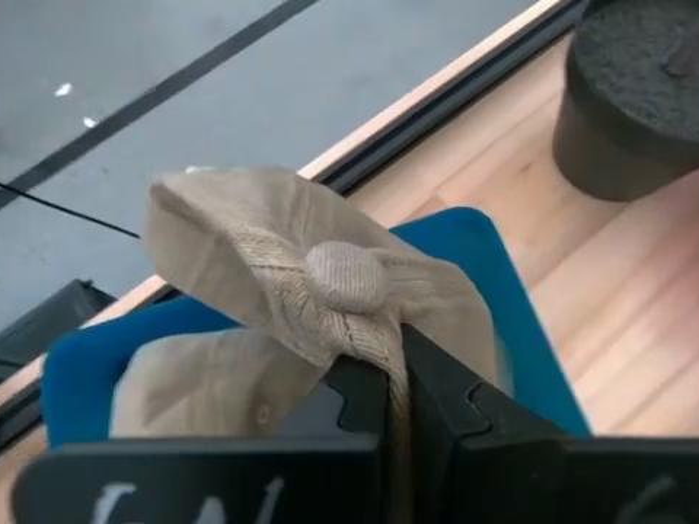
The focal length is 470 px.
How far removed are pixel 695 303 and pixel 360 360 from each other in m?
0.307

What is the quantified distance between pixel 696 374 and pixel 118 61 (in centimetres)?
179.4

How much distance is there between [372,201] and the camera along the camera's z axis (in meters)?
0.340

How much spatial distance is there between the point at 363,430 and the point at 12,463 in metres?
0.331

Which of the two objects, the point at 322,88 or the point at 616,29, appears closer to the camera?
the point at 616,29

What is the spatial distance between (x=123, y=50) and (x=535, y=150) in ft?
5.498

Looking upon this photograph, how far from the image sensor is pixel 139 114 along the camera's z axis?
1.495 metres

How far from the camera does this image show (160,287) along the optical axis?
0.312m

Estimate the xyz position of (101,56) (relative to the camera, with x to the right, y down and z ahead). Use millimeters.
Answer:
(-847, -703, 1594)

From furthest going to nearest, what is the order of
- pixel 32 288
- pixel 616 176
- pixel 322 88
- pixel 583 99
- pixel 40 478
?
pixel 322 88, pixel 32 288, pixel 616 176, pixel 583 99, pixel 40 478

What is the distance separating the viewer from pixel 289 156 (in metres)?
1.399

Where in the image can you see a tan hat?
(312, 284)

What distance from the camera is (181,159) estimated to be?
1.424 metres

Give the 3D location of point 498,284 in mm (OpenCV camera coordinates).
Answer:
(84, 13, 266)

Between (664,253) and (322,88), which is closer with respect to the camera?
(664,253)

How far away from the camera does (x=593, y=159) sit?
11.41 inches

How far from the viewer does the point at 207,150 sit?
4.682 ft

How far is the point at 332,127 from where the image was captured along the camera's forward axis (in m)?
1.422
